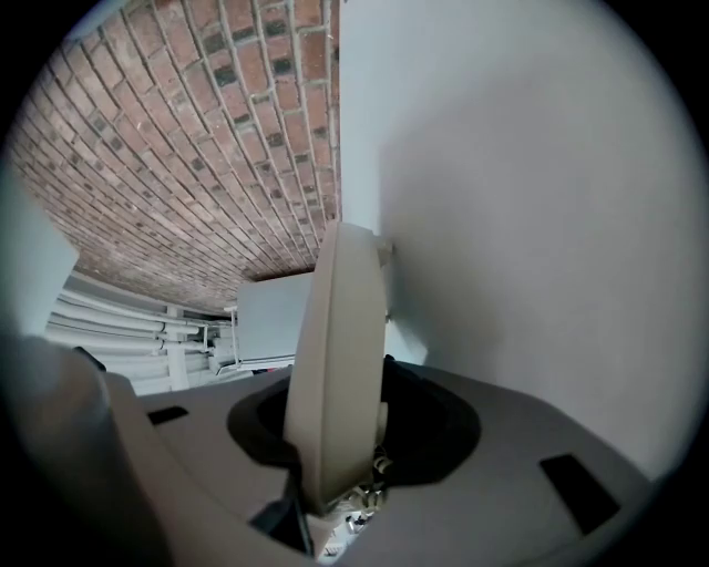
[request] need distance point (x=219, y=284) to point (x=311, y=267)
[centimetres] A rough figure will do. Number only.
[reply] 70
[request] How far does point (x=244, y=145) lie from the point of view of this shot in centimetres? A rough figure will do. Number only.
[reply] 30
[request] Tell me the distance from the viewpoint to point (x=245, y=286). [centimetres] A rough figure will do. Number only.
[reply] 98
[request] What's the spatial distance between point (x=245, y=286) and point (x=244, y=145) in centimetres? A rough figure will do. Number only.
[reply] 88
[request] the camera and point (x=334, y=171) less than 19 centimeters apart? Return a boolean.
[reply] false
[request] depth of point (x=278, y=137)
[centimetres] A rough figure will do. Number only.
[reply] 32
